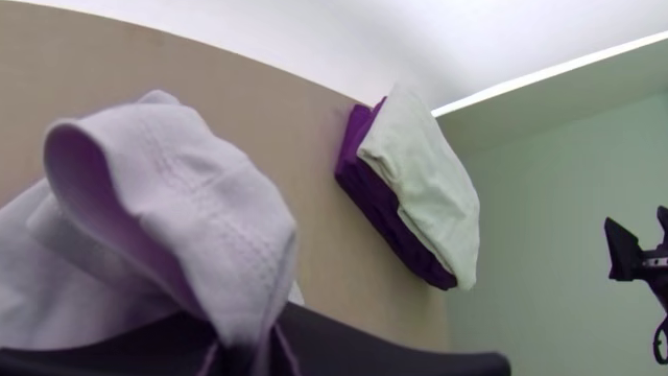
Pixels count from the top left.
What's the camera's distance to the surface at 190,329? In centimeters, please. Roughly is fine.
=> 7 cm.
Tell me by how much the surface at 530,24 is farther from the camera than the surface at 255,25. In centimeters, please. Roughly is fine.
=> 15 cm.
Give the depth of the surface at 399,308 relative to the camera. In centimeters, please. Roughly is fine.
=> 55 cm.
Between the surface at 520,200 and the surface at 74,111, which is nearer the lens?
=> The surface at 74,111.
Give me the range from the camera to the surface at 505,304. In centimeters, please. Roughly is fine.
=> 166 cm.
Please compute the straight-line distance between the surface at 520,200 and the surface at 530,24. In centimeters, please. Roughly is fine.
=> 131 cm.
